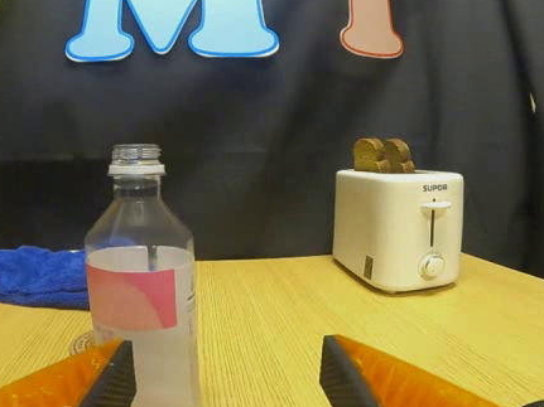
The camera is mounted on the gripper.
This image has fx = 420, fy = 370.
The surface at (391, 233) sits 45.5 centimeters from the camera.
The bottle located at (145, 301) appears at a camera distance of 17.9 centimeters.
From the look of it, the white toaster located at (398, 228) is 45.0 centimeters from the camera.
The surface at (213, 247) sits 66.9 centimeters from the camera.
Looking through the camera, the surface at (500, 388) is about 22.7 centimeters away.
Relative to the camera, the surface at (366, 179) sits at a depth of 50.4 centimeters.
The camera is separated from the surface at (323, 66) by 65.9 centimeters.
